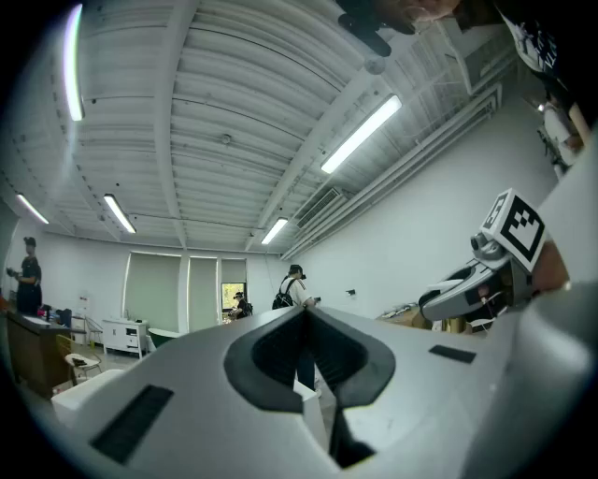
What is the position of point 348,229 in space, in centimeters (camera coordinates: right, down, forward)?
(101.2, -18.9, 287.1)

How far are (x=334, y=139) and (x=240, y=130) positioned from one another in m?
1.148

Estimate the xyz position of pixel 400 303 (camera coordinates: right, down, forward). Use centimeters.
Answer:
(159.8, 104.5, 187.3)

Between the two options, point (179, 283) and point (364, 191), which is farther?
point (179, 283)

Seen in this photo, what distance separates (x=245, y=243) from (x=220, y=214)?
142.3 cm

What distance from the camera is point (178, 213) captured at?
2138 millimetres

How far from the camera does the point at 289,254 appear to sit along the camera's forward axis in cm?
403.8

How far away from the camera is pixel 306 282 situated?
3831 millimetres

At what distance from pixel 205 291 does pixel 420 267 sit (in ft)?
14.953

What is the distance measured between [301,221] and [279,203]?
61.7cm

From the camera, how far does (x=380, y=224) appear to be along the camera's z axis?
2310 millimetres

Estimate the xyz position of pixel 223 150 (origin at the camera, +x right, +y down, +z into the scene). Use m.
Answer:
(-0.952, -1.096, 1.449)

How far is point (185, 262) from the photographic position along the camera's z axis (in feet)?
10.033

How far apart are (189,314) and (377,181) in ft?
15.783

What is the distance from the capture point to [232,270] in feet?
12.240

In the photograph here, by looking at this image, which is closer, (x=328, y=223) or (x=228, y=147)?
(x=228, y=147)

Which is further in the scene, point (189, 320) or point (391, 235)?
point (189, 320)

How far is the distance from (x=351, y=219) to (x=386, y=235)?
76.9cm

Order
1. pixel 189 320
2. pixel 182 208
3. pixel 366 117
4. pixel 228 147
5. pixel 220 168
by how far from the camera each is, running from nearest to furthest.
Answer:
pixel 366 117
pixel 228 147
pixel 220 168
pixel 182 208
pixel 189 320

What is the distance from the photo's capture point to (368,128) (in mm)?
1145

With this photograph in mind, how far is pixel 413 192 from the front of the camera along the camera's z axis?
6.086 ft

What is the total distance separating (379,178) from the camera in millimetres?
1921

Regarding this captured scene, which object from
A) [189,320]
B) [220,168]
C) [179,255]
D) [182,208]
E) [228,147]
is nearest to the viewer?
[228,147]
